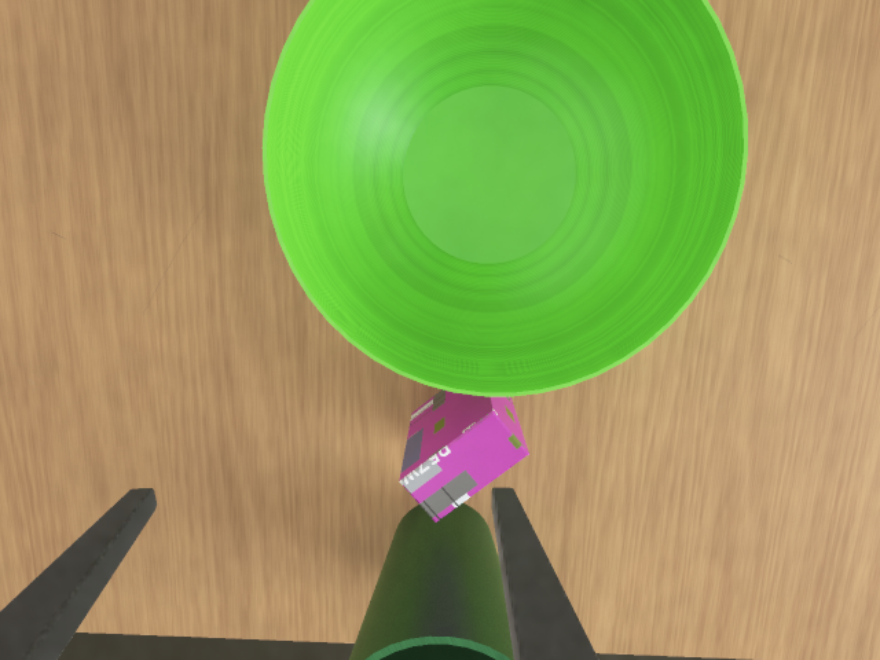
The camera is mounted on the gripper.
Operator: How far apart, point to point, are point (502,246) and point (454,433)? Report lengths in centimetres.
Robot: 9.9 cm
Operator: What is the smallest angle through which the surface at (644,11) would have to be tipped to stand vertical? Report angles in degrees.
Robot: 15 deg
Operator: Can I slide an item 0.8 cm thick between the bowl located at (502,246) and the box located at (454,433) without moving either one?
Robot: Nope
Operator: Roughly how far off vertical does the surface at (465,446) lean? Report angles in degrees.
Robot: 89 deg
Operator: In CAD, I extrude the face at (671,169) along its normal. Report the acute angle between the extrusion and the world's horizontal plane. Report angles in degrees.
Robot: 30 deg
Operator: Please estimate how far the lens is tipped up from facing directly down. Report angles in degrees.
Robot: 12 deg
